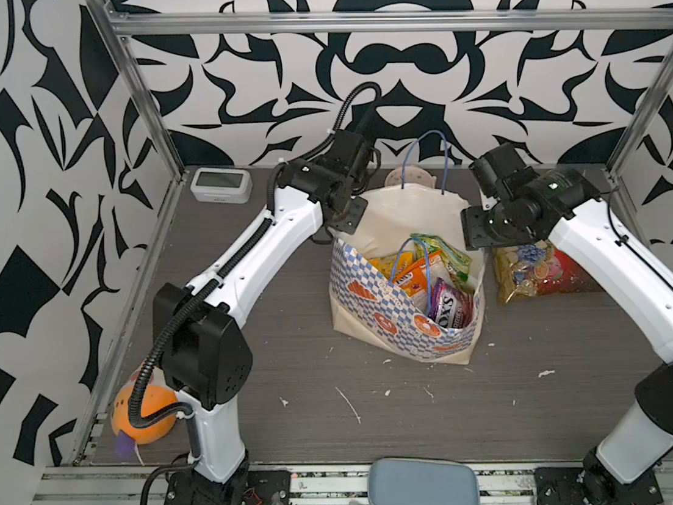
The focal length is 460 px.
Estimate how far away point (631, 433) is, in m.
0.58
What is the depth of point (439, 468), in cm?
76.2
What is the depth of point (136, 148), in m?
1.10
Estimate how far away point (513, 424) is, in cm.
83.3
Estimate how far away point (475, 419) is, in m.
0.84
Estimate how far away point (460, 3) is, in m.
0.94
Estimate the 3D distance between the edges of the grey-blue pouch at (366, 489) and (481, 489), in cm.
18.3
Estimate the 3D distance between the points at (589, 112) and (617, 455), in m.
0.81
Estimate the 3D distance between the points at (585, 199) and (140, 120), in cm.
102.4
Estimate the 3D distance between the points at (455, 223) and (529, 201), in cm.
37.5
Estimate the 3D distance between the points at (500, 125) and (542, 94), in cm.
12.4
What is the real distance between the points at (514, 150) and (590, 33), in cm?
55.7
